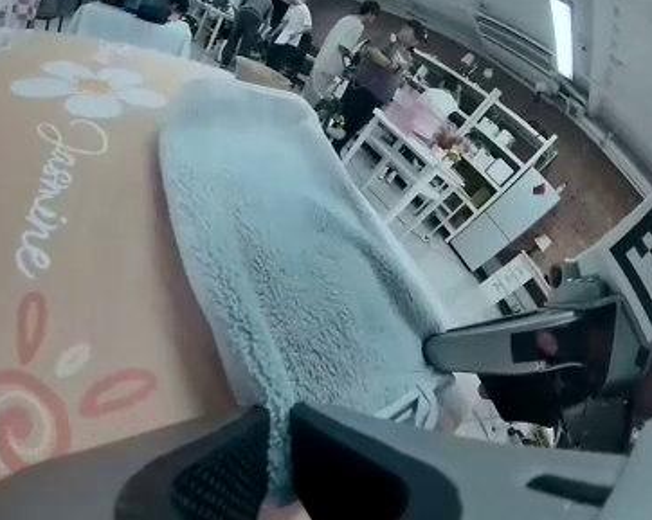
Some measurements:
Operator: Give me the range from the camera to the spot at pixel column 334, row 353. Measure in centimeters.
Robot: 14.2 cm
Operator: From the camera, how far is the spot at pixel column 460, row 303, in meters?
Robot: 2.809 m
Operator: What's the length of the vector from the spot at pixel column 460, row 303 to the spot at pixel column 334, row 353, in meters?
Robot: 3.050 m
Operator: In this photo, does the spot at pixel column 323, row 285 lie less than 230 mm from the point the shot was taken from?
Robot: yep
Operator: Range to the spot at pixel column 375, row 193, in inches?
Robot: 128.2 in
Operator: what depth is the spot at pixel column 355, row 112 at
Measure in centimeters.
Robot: 238.8 cm
